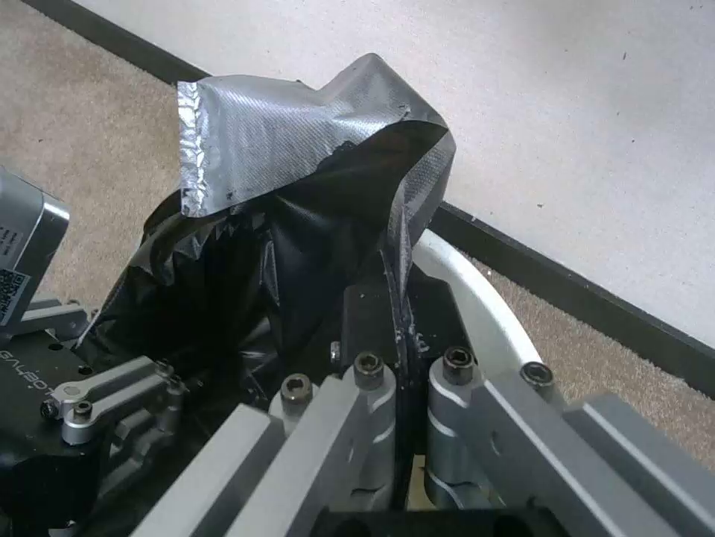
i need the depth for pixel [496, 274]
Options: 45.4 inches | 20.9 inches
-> 20.9 inches
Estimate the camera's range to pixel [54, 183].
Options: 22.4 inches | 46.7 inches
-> 22.4 inches
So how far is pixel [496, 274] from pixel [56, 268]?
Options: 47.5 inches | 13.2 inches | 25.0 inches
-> 25.0 inches
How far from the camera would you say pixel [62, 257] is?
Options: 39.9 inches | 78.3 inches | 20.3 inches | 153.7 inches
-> 20.3 inches
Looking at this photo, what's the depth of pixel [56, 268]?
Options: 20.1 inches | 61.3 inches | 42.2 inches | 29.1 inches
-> 20.1 inches
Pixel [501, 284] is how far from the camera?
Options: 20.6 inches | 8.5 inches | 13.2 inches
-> 20.6 inches
